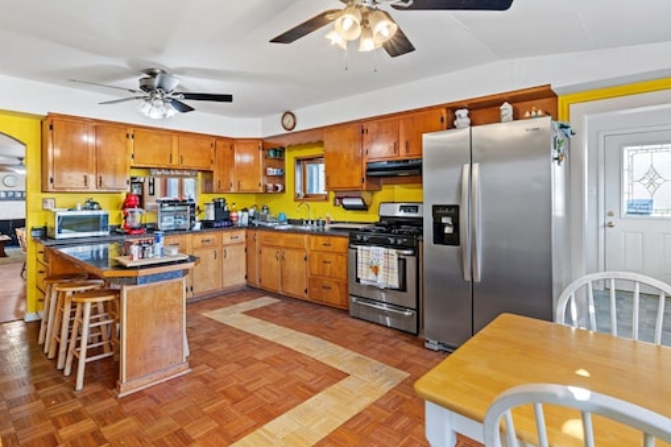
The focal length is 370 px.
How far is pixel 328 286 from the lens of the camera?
14.1 feet

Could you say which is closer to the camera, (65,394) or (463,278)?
(65,394)

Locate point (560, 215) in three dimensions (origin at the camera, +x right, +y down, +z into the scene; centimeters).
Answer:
(171, -7, 283)

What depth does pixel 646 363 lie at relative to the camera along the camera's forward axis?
4.10 ft

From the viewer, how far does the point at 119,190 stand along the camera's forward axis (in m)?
4.35

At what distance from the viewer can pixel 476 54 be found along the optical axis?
9.98ft

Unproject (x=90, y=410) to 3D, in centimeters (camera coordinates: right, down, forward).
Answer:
(-153, 116, 229)

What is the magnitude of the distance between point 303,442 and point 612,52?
338cm

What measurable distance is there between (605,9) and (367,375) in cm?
283

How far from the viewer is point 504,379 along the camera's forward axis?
3.76 feet

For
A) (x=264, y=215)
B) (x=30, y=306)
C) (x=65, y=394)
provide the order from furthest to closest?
1. (x=264, y=215)
2. (x=30, y=306)
3. (x=65, y=394)

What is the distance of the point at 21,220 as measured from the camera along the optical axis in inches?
418

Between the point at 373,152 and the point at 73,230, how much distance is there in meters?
3.40

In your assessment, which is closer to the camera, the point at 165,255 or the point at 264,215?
the point at 165,255

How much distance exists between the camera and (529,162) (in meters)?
2.75

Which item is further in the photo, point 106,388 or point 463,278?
point 463,278

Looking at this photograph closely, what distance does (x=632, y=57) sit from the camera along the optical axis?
264 cm

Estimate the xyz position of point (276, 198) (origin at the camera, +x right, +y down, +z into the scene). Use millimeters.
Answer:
(-944, -405, 5780)

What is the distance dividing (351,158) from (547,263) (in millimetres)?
2386

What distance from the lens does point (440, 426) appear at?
1094mm

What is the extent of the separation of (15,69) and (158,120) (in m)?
1.48

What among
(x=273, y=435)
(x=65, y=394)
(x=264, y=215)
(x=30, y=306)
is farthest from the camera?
(x=264, y=215)

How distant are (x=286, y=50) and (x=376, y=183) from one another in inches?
76.8
